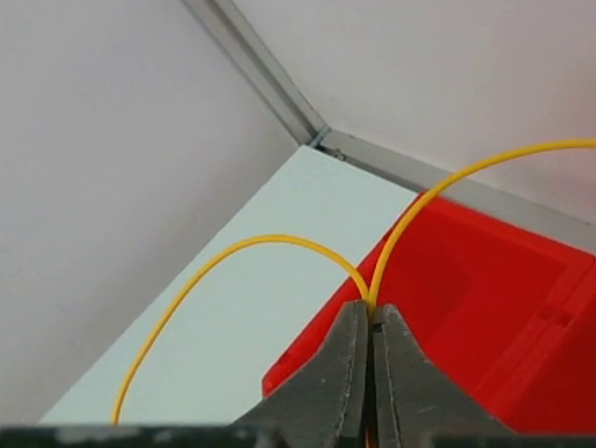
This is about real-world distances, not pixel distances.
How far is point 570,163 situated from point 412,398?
312 millimetres

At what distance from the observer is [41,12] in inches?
21.72

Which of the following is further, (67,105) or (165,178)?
(165,178)

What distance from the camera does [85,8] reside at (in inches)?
22.28

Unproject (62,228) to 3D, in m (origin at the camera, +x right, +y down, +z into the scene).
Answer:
(-0.213, 0.005, 0.612)

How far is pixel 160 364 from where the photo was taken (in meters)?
0.548

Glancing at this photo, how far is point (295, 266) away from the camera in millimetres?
530

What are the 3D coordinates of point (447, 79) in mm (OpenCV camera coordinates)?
(93, -90, 392)

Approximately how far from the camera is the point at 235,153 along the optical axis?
2.203ft

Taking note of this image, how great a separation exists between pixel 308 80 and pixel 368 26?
0.621 ft

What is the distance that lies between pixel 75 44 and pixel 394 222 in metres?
0.313

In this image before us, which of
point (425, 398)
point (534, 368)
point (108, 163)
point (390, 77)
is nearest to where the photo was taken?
point (425, 398)

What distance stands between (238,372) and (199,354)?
55 mm

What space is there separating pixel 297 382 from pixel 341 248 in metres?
0.417

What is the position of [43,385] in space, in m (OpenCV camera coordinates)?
(-0.245, 0.157, 0.644)

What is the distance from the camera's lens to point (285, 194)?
1.999ft

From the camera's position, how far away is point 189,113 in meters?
0.636

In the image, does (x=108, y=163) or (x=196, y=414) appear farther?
(x=108, y=163)

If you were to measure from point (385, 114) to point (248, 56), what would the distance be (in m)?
0.173

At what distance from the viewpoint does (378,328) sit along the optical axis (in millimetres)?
123

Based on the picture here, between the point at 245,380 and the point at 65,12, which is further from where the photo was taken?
the point at 65,12

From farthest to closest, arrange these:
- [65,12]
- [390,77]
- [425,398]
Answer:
[65,12] → [390,77] → [425,398]

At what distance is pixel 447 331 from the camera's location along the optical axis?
0.386m
